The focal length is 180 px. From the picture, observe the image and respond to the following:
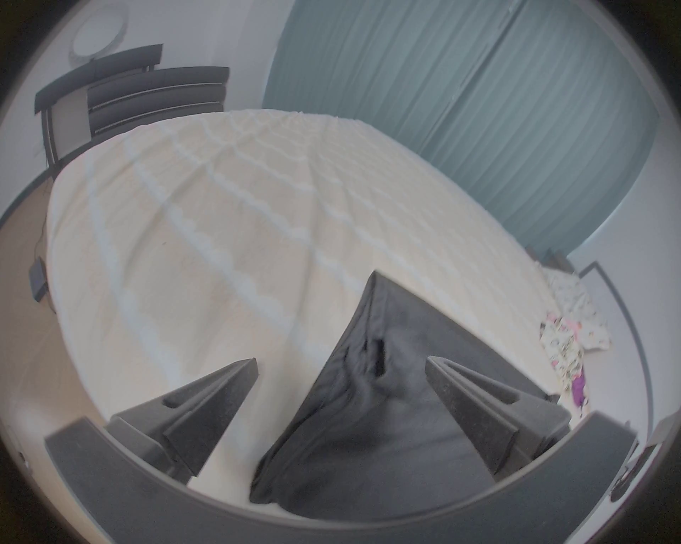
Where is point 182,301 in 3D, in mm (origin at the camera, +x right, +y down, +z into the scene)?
(-114, 21, 108)

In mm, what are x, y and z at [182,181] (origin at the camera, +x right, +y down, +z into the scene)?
(-191, -109, 166)

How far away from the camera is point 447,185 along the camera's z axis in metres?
0.766

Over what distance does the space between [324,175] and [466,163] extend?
1450 mm

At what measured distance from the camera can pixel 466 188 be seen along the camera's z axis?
1.219 m

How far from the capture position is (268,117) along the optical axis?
389mm

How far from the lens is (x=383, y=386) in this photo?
123 mm

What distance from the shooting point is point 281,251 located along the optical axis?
0.169 m

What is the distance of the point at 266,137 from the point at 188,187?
9.39 inches

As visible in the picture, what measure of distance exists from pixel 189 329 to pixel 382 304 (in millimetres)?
159

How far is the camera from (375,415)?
0.108 metres

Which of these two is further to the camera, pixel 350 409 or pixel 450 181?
pixel 450 181

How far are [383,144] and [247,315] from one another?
2.913ft

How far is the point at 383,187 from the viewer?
0.368m

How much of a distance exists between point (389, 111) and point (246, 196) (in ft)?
5.169

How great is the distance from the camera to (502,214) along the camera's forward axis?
46.43 inches

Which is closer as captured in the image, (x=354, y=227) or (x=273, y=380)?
(x=273, y=380)

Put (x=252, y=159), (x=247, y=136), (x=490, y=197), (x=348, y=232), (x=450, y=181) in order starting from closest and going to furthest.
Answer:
(x=348, y=232), (x=252, y=159), (x=247, y=136), (x=450, y=181), (x=490, y=197)

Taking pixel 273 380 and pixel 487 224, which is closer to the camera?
pixel 273 380

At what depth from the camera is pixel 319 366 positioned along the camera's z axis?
0.125 m

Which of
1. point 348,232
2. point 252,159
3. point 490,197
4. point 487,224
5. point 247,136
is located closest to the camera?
point 348,232

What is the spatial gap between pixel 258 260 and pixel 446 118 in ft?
5.327

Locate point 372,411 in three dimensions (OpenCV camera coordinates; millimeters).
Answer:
(23, 98, 109)
